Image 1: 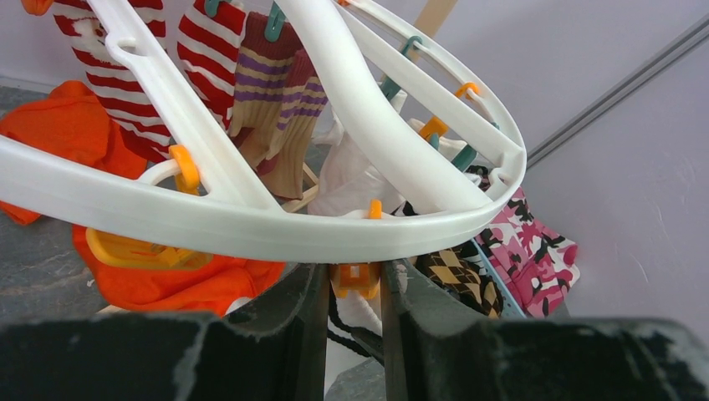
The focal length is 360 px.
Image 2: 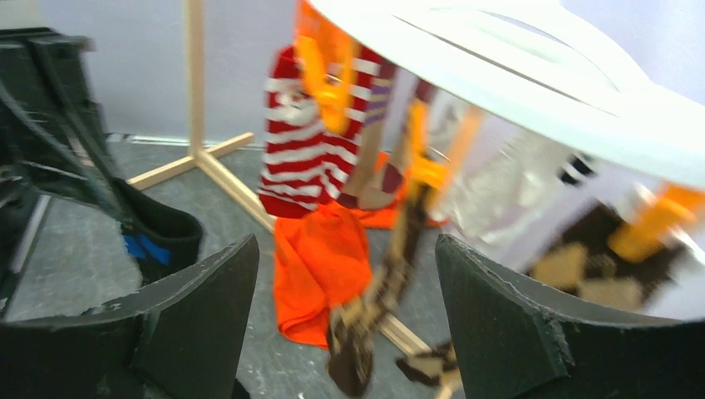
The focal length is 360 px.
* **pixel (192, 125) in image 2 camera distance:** 63.7 cm
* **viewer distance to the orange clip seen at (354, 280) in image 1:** 12.3 cm
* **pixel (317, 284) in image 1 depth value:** 9.9 cm
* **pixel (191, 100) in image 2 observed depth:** 59.7 cm
